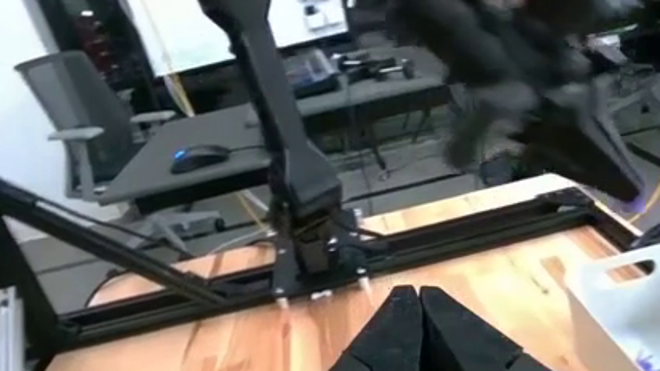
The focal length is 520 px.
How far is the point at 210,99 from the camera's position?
129.66 inches

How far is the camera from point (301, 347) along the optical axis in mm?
578

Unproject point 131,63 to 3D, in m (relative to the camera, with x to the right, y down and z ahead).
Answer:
(-1.278, -0.789, 3.525)

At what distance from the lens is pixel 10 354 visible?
0.629m

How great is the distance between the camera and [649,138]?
2865 millimetres

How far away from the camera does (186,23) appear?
3.024 meters

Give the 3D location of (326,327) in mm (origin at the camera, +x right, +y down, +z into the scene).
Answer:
(-3, 167, 604)

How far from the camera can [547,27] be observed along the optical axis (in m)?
0.309

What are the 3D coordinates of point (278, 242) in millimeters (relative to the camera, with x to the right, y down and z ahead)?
(-74, 85, 773)

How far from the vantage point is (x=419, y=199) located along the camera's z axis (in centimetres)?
276.5

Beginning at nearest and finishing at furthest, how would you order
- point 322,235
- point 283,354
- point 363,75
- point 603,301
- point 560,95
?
point 560,95
point 603,301
point 283,354
point 322,235
point 363,75

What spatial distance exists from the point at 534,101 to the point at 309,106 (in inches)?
30.85

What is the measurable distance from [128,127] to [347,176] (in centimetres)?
129.6

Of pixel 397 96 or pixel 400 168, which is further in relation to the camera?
pixel 400 168

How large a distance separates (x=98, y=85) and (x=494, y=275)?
2816mm

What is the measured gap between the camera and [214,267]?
813mm

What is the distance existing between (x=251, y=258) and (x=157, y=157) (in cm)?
56.0

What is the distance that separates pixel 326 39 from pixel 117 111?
4.111 ft

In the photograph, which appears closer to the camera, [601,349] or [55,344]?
[601,349]

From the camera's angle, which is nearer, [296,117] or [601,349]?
[601,349]

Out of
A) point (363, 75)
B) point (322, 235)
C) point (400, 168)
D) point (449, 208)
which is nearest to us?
point (322, 235)

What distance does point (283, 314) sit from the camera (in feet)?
2.137

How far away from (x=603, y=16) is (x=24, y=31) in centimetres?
366.9
